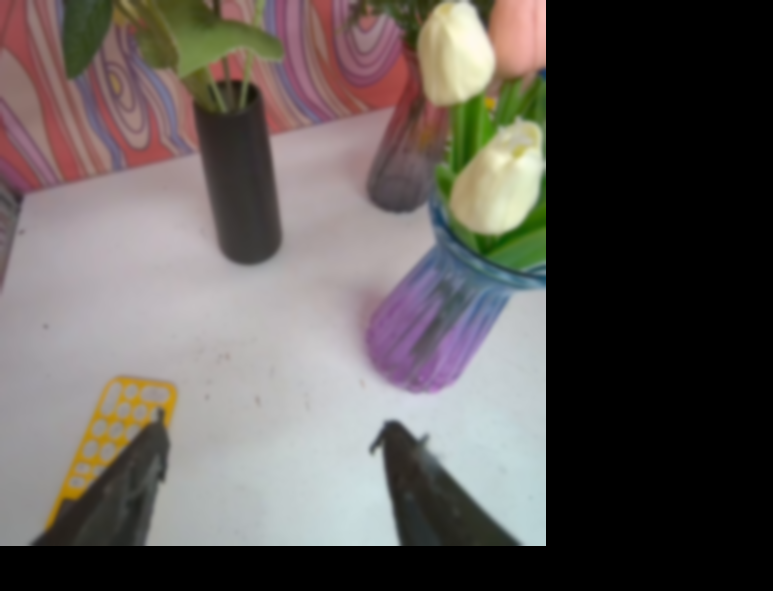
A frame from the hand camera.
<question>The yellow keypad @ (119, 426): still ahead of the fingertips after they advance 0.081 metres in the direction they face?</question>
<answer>Yes.</answer>
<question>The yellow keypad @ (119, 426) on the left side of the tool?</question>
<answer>Yes.</answer>
